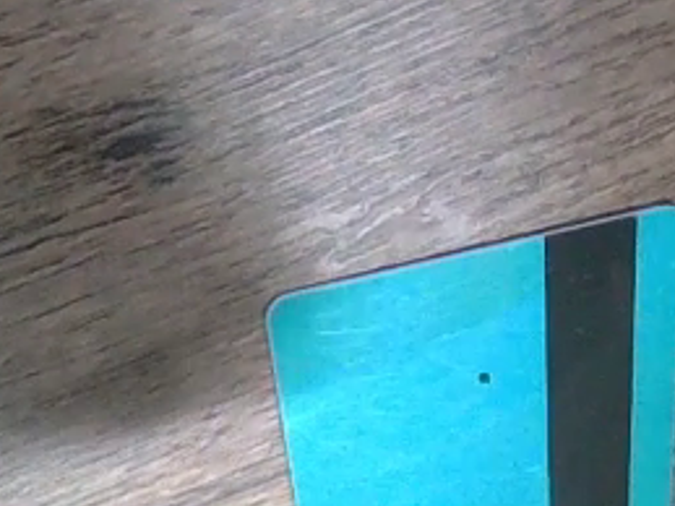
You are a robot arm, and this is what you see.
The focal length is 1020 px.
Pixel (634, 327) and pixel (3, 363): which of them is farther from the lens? Pixel (634, 327)
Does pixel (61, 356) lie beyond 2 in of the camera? Yes
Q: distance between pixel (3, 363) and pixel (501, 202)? 2.3 in
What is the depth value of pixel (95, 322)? 4.3 in
